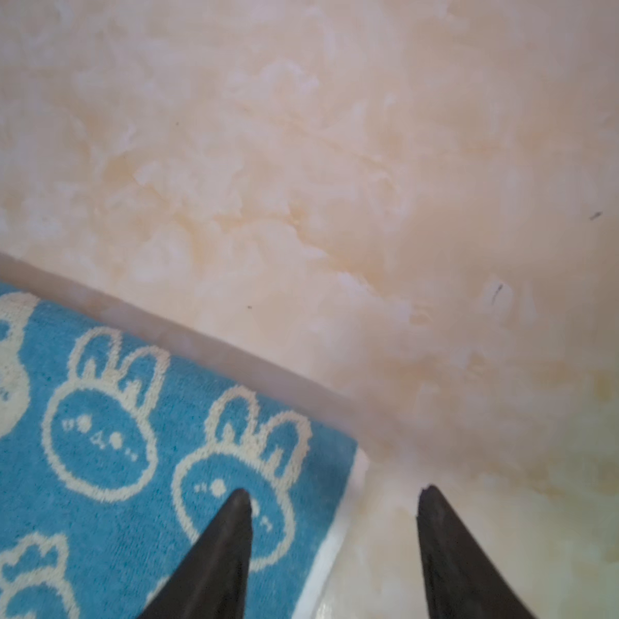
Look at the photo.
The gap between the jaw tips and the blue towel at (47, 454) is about 12cm.
